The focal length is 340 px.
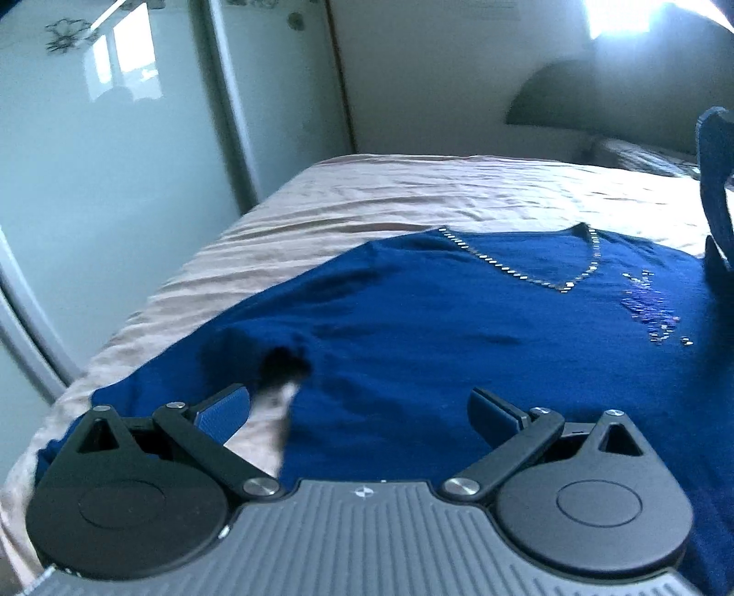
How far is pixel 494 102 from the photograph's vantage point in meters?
1.214

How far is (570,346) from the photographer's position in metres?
0.221

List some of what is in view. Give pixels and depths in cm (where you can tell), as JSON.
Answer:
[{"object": "blue sweater", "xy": [435, 321], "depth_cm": 26.7}, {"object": "bed", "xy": [390, 193], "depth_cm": 52.5}, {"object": "wardrobe", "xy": [105, 151], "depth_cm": 50.0}, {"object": "blue cloth", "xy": [716, 183]}, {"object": "pink sheet", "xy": [256, 431], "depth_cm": 20.3}]

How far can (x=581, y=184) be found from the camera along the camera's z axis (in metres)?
0.502

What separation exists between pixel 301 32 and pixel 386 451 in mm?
1449

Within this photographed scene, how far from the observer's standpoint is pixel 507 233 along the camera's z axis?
37.4 centimetres

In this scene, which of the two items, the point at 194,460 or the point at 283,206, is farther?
the point at 283,206

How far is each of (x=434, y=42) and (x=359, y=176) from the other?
107.9cm

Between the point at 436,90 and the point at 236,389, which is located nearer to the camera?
the point at 236,389

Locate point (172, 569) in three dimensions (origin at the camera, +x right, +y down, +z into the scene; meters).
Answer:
(-0.029, 0.040, 0.035)

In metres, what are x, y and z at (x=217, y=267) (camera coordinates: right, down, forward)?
(-0.177, -0.048, 0.392)

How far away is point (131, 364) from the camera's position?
27.0cm

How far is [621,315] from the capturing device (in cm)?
23.5

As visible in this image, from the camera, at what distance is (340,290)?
313 millimetres

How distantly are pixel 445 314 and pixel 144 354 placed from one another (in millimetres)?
279

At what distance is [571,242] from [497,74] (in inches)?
49.56

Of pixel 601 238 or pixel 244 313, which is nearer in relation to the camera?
pixel 244 313

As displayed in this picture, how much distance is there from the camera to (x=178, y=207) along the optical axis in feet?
2.389
